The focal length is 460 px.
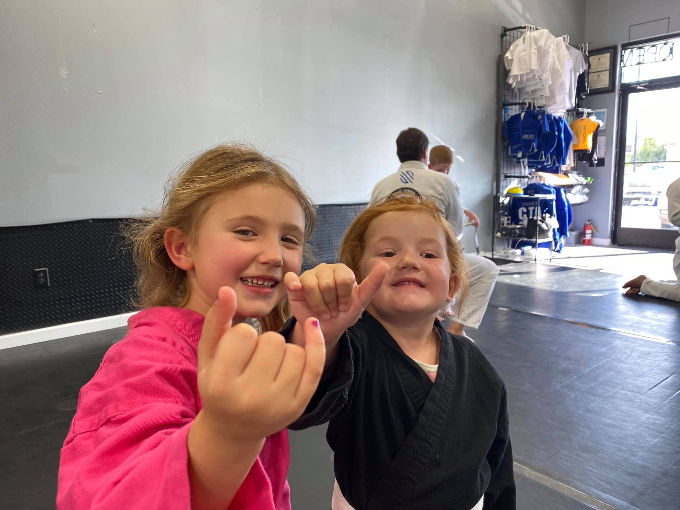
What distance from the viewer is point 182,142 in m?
3.35

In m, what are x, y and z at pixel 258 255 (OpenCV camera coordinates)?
(-0.12, 0.00, 0.68)

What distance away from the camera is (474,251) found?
6.08 meters

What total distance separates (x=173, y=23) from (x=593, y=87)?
6.88m

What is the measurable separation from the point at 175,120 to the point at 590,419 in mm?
3117

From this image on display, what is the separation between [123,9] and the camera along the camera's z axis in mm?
3010

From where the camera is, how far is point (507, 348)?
2.77 meters

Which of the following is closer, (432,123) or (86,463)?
(86,463)

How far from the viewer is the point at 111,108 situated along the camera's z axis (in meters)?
3.01

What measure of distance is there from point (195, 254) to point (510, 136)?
619cm

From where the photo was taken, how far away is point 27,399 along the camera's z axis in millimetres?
2076

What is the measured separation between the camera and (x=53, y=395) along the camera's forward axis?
212cm

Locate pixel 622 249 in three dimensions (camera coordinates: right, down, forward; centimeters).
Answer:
(435, -8, 701)

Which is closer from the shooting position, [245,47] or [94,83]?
[94,83]

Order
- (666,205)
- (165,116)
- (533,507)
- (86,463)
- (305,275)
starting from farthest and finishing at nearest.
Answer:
(666,205) → (165,116) → (533,507) → (305,275) → (86,463)

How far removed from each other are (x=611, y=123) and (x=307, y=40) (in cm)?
570

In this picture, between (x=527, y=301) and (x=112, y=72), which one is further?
(x=527, y=301)

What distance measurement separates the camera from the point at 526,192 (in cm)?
606

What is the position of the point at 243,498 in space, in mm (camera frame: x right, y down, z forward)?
(-99, 251, 468)

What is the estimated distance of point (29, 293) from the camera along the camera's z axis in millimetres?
2838

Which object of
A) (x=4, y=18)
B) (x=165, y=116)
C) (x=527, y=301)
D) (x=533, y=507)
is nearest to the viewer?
(x=533, y=507)

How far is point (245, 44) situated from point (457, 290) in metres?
3.28

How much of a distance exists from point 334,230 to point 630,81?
595 cm
